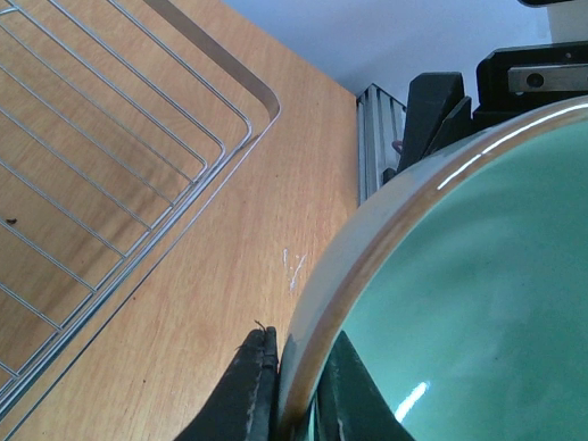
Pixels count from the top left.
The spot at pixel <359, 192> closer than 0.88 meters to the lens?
yes
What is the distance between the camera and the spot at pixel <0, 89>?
around 0.323 meters
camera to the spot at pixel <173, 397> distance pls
around 0.284 meters
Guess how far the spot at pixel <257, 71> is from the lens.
around 0.553 meters
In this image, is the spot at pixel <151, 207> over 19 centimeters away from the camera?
yes
